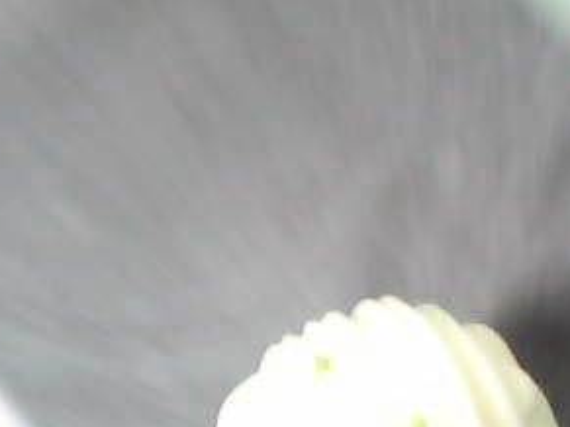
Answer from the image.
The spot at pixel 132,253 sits 21.7 centimetres from the camera.
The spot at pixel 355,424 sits 11.3 centimetres from the camera.
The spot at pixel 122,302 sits 21.6 centimetres from the camera.
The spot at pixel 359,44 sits 20.9 centimetres from the camera.
